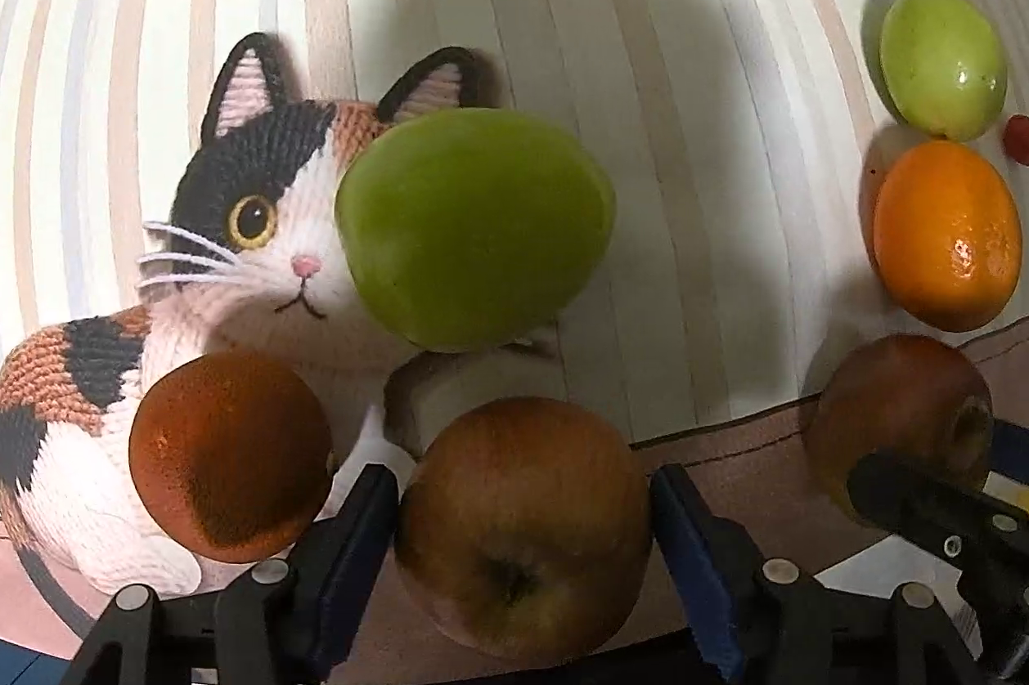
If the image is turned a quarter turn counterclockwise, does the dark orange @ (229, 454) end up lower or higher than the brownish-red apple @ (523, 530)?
lower
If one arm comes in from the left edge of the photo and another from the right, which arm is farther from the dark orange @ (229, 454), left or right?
right
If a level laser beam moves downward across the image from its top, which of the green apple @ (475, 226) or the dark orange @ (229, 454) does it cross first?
the green apple
